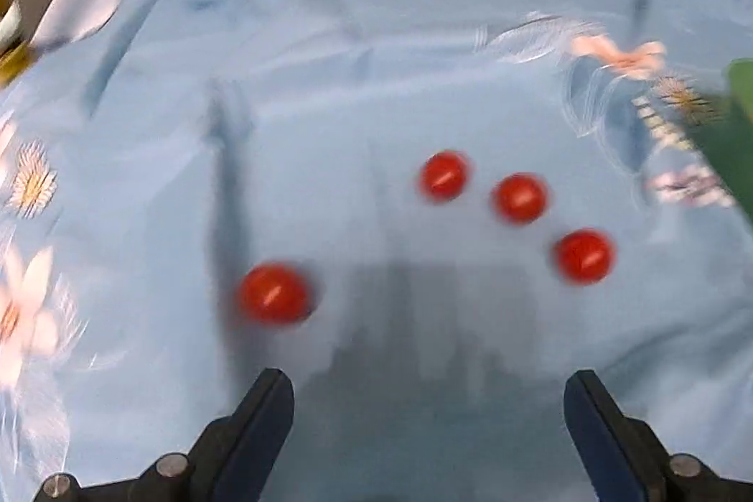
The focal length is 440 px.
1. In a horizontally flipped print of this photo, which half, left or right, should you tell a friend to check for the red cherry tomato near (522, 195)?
left
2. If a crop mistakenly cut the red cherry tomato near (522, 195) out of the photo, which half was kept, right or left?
left
